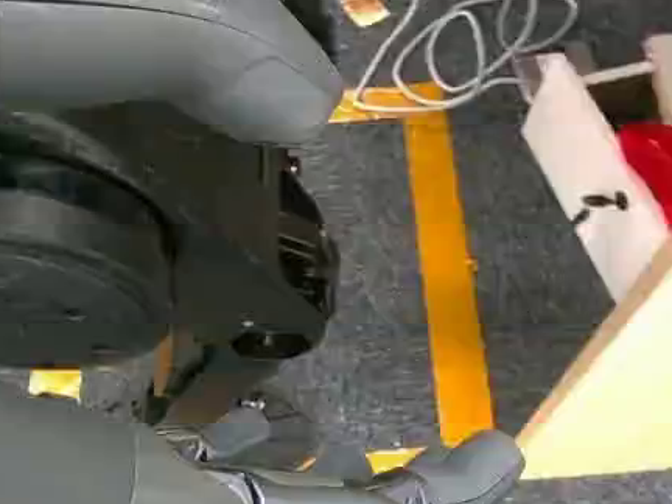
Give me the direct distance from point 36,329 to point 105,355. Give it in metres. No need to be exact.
approximately 0.03 metres

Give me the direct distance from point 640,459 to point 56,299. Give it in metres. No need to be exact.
approximately 0.61 metres

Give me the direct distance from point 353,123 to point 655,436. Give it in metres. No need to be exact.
approximately 0.55 metres

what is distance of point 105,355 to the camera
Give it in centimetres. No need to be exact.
approximately 27 centimetres

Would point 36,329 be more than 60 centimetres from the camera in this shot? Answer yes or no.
no

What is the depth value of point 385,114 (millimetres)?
approximately 940 millimetres

